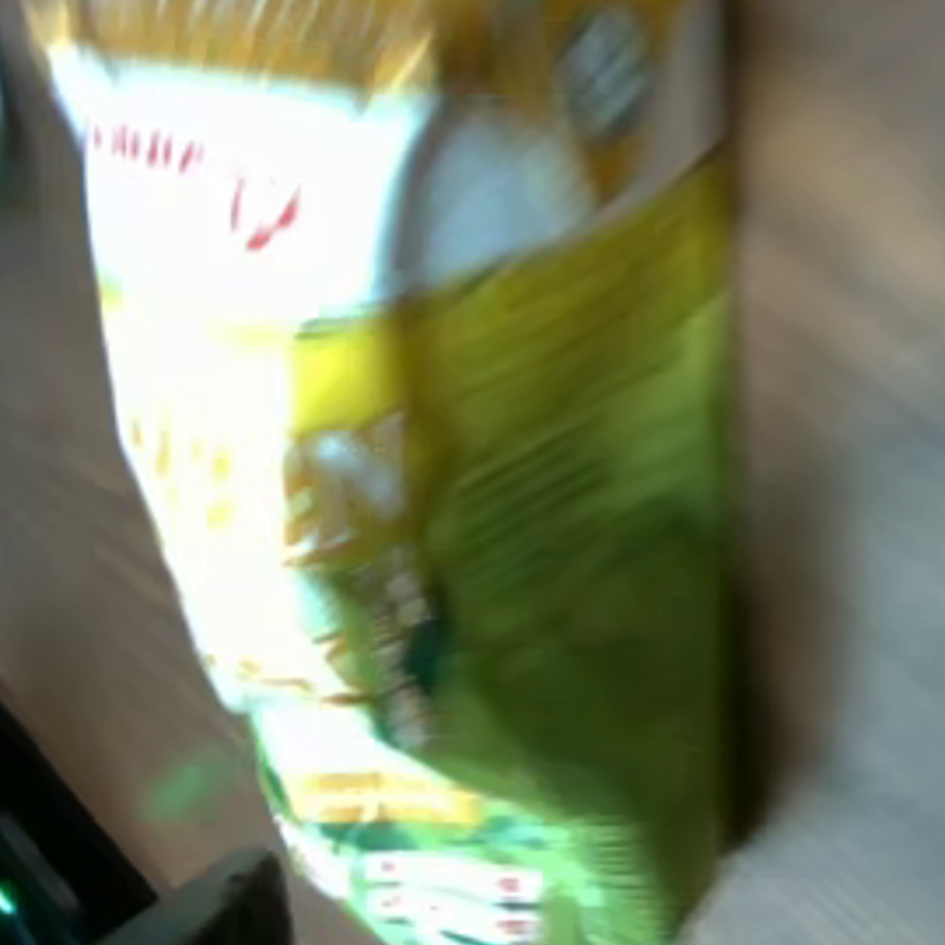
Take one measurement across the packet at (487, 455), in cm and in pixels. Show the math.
Actual size ≈ 6.3 cm
Opposite edges: (136, 467), (727, 448)
Size in the image = √((727 - 136)² + (467 - 448)²) = 591 px
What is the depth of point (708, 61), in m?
0.11
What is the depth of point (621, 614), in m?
0.13
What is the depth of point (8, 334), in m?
0.28
